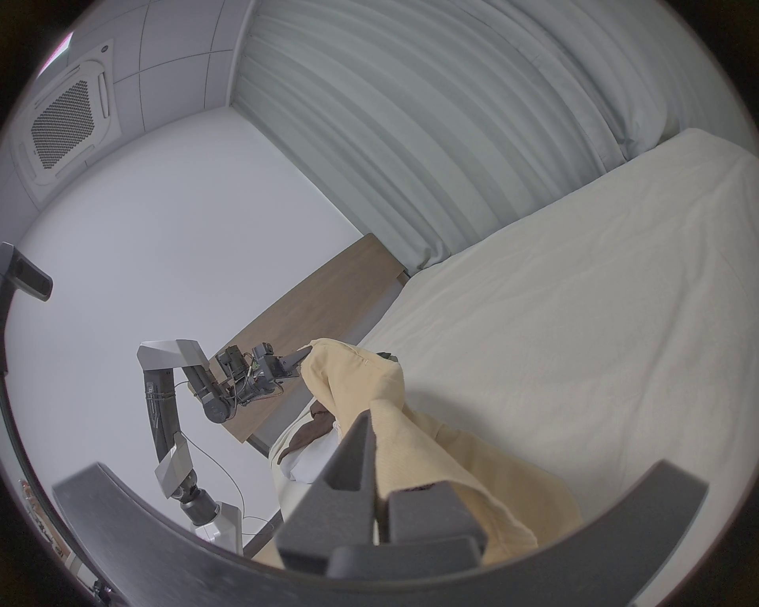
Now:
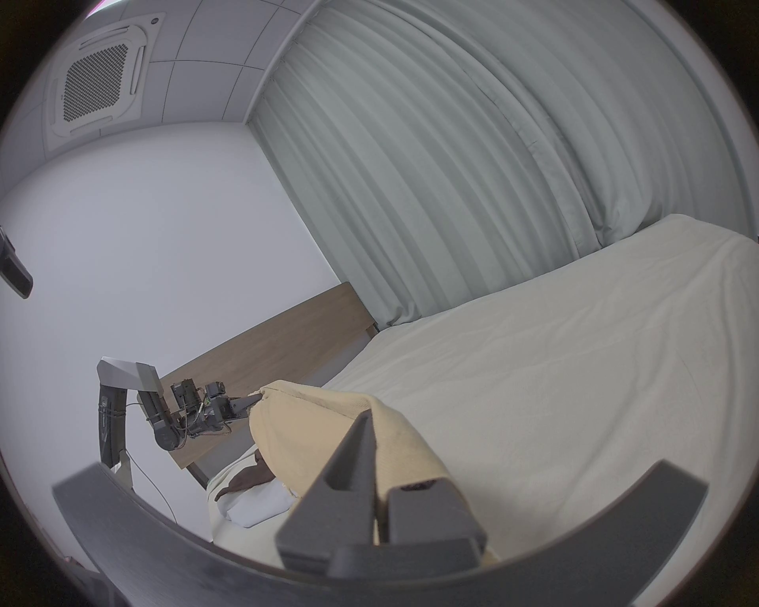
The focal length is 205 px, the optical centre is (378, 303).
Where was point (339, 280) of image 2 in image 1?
[361, 233]
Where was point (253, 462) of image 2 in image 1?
[310, 418]
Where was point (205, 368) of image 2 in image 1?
[248, 341]
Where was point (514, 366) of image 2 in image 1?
[560, 277]
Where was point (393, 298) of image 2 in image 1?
[420, 240]
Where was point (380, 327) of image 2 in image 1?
[410, 273]
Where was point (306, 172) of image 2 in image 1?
[304, 133]
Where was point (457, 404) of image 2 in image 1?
[507, 322]
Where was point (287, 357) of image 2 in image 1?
[325, 315]
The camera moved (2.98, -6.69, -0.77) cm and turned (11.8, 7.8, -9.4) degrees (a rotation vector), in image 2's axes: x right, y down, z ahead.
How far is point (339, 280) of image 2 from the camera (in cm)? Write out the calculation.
In image 1: (361, 233)
Lens distortion: small
Without the rotation = (361, 233) rotated by (-11.8, -7.8, 9.4) degrees = (342, 273)
Shift in y = 273 − 280 = -7 px, too small to triangulate
Depth ≈ 161.5 cm
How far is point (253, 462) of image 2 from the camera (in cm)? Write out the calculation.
In image 1: (310, 418)
Lens distortion: too large to triangulate
Depth ≈ 54.9 cm
